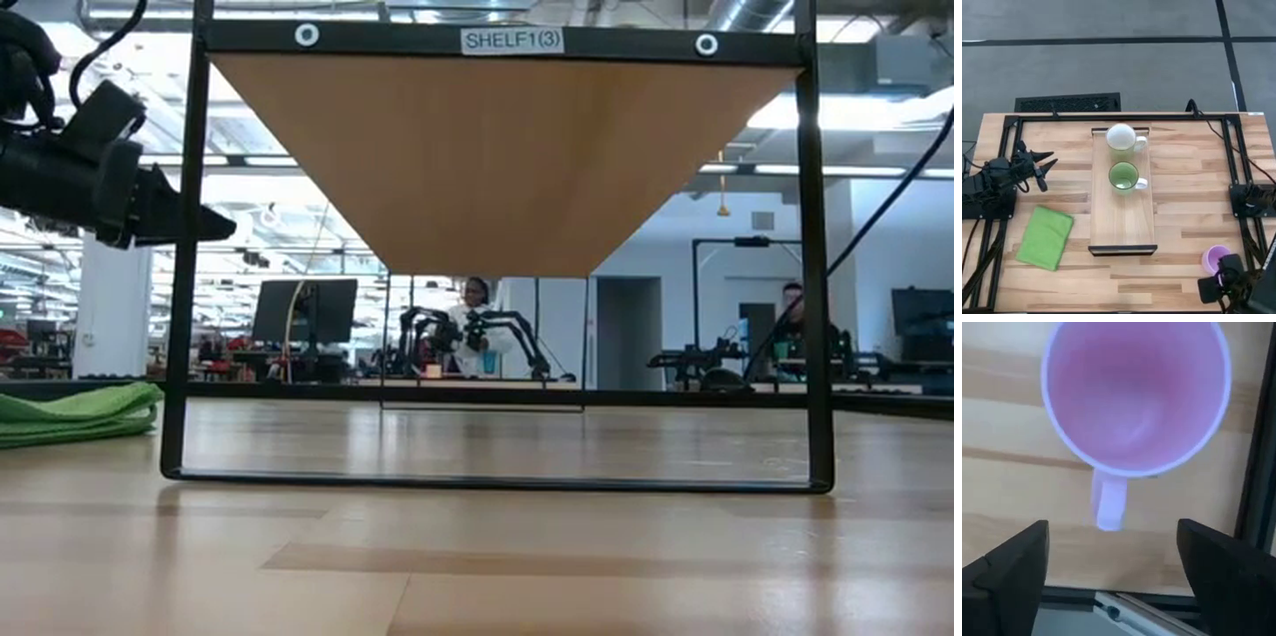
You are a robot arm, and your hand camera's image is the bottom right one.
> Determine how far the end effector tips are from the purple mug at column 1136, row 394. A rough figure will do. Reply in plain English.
From the fingertips, the distance to the purple mug at column 1136, row 394 comes to 5 inches.
